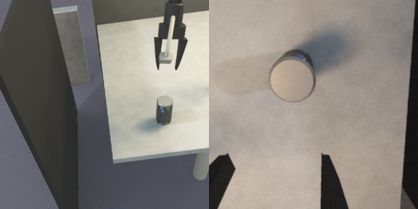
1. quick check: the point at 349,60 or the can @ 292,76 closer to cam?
The can @ 292,76
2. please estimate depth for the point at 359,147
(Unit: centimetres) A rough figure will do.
44 cm
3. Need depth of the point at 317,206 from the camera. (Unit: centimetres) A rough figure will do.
51 cm
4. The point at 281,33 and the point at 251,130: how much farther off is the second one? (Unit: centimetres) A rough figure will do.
7 cm
